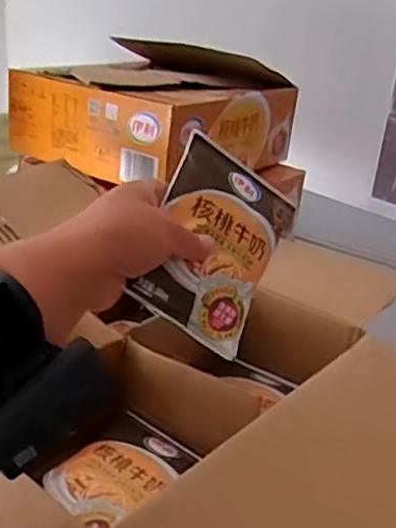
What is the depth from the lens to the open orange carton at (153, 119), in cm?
90.9
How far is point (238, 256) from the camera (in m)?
0.45
